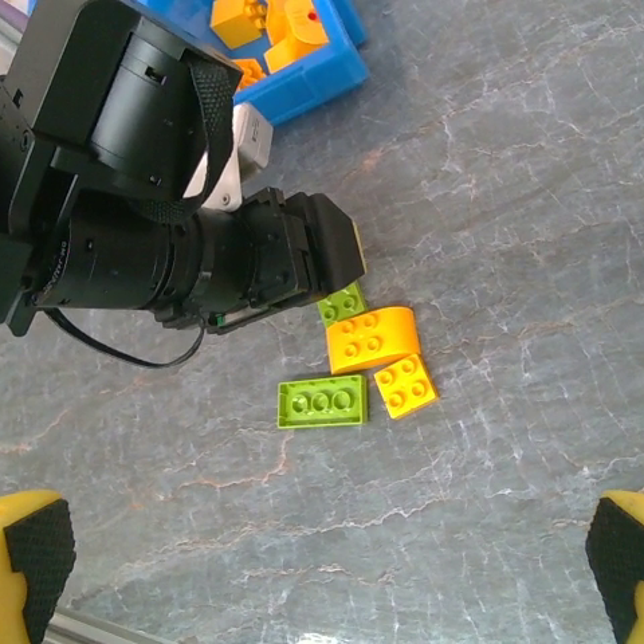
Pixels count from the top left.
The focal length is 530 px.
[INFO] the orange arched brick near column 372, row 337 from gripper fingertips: 9.8in
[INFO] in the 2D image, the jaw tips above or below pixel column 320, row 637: above
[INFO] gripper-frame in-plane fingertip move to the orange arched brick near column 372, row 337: 1.1in right / 3.5in down
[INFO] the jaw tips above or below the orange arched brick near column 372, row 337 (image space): below
